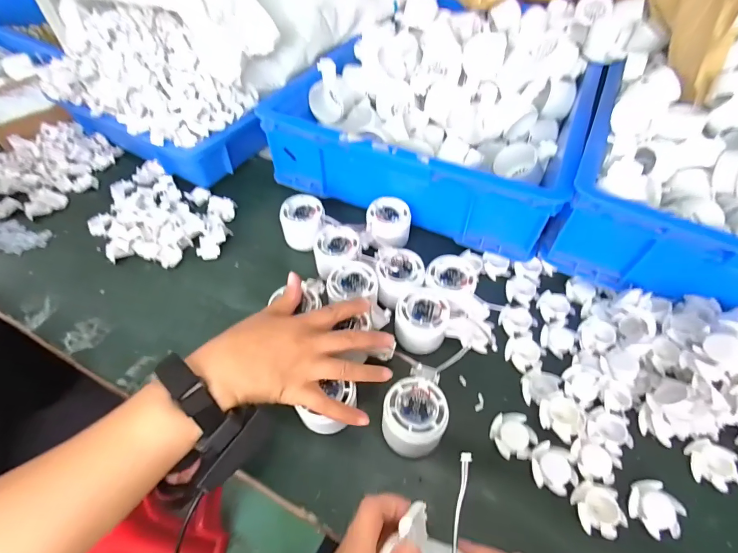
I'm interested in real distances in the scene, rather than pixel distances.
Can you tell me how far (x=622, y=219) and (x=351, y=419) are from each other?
1.125ft

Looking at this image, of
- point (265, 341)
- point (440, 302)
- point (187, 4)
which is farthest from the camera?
point (187, 4)

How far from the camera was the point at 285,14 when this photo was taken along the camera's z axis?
583 mm

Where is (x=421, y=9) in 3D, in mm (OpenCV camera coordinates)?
(91, -466, 673)

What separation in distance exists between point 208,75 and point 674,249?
25.25 inches

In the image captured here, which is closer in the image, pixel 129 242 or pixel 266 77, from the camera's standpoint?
pixel 129 242

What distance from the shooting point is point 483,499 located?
0.353 m

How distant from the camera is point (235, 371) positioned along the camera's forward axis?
1.079 feet

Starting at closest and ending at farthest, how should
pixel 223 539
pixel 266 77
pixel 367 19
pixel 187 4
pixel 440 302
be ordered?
1. pixel 440 302
2. pixel 187 4
3. pixel 266 77
4. pixel 367 19
5. pixel 223 539

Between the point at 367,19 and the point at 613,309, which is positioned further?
the point at 367,19

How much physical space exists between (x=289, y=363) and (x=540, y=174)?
0.432 metres

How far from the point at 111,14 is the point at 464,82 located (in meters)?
0.565

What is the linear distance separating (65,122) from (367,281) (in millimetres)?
642

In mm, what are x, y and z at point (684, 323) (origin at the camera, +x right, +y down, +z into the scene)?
(340, 50, 415)

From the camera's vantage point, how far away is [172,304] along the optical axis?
0.485m

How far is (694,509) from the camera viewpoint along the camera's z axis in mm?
335

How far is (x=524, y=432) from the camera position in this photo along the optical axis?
0.374m

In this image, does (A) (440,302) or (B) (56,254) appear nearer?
(A) (440,302)

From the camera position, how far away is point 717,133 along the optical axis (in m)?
0.480

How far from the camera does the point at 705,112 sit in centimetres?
47.0

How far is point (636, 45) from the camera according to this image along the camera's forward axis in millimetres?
583

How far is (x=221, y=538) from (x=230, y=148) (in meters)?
0.855

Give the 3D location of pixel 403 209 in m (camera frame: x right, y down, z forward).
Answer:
(0.046, -0.089, 0.514)
